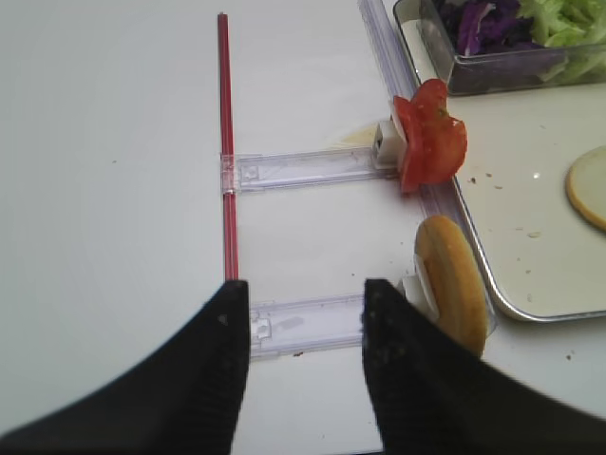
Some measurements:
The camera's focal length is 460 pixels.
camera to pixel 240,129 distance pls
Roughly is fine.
Around 43 centimetres
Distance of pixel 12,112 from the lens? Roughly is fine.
Around 45 centimetres
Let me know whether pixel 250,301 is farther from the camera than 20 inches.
No
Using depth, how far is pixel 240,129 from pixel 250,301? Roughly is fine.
Around 17 centimetres
